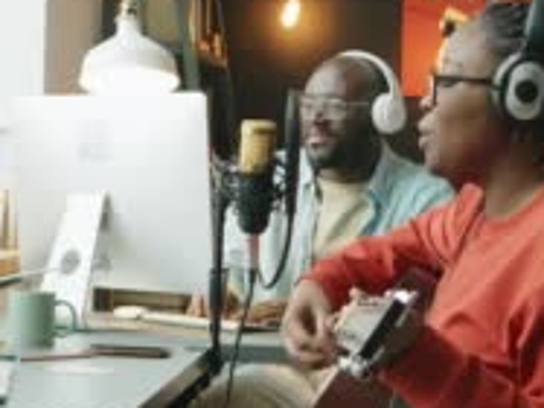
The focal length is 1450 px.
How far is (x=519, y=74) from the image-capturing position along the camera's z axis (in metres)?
1.76

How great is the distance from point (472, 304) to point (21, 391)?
608 millimetres

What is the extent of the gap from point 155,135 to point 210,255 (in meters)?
0.24

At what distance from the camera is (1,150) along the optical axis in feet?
12.6

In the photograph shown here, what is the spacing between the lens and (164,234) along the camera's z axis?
102 inches

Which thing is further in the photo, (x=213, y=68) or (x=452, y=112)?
(x=213, y=68)

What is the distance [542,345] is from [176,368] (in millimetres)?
736

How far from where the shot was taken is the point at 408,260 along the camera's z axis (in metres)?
2.35

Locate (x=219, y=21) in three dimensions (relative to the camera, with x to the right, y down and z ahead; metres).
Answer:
(-0.20, -0.67, 5.39)

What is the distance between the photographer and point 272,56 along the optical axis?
18.2 ft

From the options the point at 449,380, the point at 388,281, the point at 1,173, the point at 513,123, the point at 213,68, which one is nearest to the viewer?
the point at 449,380

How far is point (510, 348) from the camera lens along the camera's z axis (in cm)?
166

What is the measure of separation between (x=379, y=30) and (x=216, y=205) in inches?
118

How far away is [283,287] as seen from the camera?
3.16 m

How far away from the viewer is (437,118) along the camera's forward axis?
1.90 metres

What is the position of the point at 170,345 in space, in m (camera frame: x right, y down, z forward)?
(-0.17, 0.24, 2.48)

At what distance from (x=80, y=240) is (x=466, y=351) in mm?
1053

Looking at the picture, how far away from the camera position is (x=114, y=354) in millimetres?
2331

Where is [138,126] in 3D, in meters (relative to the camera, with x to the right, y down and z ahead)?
(-0.24, -0.14, 2.56)

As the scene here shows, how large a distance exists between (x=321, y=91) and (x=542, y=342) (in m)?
1.82

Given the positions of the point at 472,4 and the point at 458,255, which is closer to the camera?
the point at 458,255

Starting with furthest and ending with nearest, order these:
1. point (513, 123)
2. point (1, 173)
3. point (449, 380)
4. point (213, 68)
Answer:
point (213, 68)
point (1, 173)
point (513, 123)
point (449, 380)
